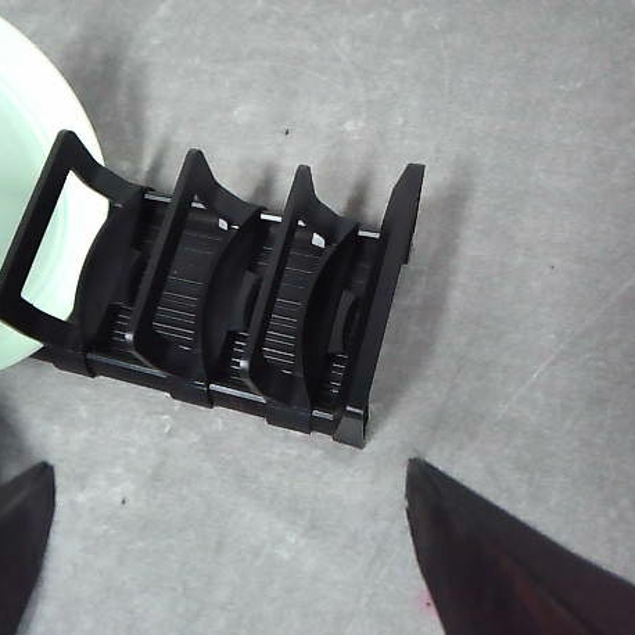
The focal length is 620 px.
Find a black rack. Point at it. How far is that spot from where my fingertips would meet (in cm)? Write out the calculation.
Where the fingertips would meet: pixel (235, 481), depth ≈ 12.3 cm
Black rack: pixel (214, 301), depth ≈ 33.1 cm
Forward = object depth - fingertip depth = 33.1 - 12.3 = 20.8 cm
Right of the fingertips ≈ -0.9 cm
Down from the fingertips ≈ -4.5 cm
Distance = √(forward² + right² + down²) = √(20.8² + (-0.9)² + (-4.5)²) = 21.3 cm
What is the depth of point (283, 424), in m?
0.325
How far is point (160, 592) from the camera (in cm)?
31.4
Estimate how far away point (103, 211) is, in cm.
36.0
